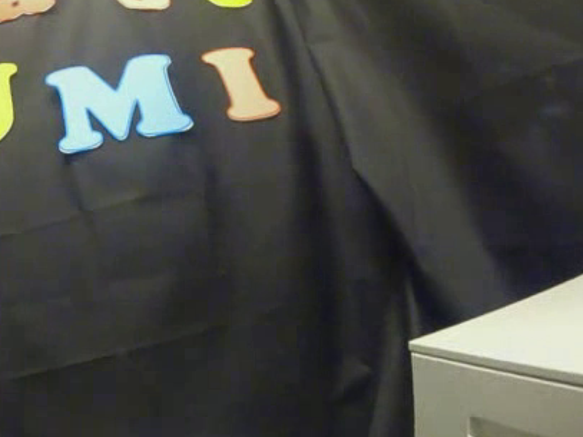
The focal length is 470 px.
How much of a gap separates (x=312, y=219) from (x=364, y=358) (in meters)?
0.447

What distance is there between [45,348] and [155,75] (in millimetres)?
928

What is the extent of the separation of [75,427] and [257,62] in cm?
130.1

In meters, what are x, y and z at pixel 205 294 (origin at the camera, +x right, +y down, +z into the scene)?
(-0.204, 0.207, 1.098)

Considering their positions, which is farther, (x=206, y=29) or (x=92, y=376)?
(x=206, y=29)

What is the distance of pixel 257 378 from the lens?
1.077 metres

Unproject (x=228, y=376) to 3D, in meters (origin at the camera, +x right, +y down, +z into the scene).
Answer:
(-0.142, 0.427, 1.050)

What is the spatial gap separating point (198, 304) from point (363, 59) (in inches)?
36.28

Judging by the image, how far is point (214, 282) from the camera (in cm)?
111.7

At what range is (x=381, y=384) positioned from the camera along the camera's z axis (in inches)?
44.30

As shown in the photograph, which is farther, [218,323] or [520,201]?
[218,323]

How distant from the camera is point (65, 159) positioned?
1096 mm

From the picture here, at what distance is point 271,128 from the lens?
4.430 ft

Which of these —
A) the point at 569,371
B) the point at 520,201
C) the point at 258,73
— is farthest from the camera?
the point at 258,73

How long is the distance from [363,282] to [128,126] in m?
0.785

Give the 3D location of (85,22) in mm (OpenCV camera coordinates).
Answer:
(-597, -764, 1297)

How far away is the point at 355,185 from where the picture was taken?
4.253 ft

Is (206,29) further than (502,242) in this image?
Yes

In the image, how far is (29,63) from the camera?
1.163m

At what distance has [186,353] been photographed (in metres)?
1.028

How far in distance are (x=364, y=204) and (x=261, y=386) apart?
0.611m

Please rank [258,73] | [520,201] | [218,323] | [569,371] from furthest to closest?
[258,73], [218,323], [520,201], [569,371]

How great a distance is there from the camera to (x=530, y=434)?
1.026 ft
